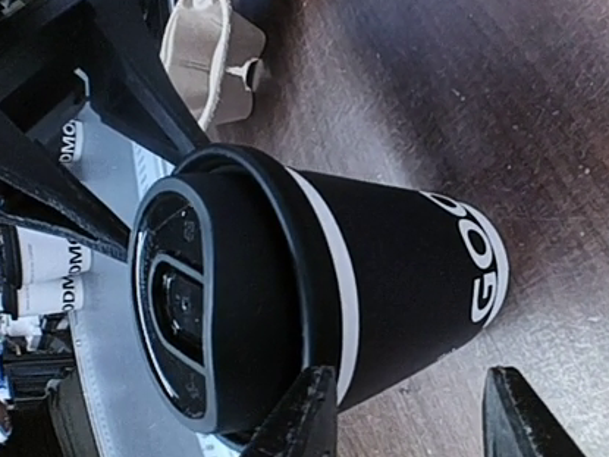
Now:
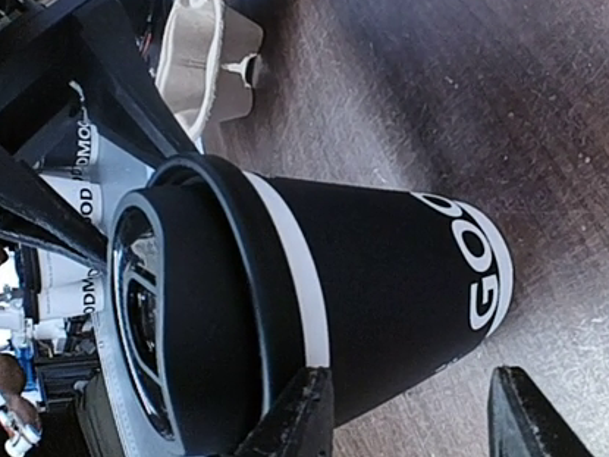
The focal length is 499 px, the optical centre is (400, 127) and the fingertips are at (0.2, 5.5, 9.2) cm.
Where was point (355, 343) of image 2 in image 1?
[374, 330]
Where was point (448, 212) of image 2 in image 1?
[454, 211]
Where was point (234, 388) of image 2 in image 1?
[270, 370]
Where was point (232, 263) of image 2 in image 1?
[275, 247]
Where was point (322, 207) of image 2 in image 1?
[347, 201]
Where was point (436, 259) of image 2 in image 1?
[444, 254]
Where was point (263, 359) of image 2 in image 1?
[305, 339]
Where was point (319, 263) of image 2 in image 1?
[352, 253]
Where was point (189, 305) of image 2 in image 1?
[236, 286]
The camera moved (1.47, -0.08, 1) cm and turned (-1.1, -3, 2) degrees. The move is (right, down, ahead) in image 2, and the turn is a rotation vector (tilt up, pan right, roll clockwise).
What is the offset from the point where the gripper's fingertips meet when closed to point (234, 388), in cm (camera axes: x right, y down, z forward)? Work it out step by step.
In image 1: (270, 370)
Lens distortion: too large to triangulate
Estimated depth ≈ 9.2 cm
Right of the camera ≈ -3.5 cm
Down from the camera ≈ 5.6 cm
Offset = (right, down, depth) − fingertips = (-3.5, 5.6, 9.2) − (0.2, 5.5, 9.2) = (-3.7, 0.1, 0.0) cm
Between the fingers? maybe
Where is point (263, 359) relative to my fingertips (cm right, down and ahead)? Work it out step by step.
In image 1: (305, 339)
Lens distortion: too large to triangulate
Estimated depth ≈ 9.3 cm
Right of the camera ≈ -2.8 cm
Down from the camera ≈ 4.8 cm
Offset = (right, down, depth) − fingertips = (-2.8, 4.8, 9.3) − (0.2, 5.5, 9.2) = (-3.0, -0.7, 0.1) cm
Between the fingers? maybe
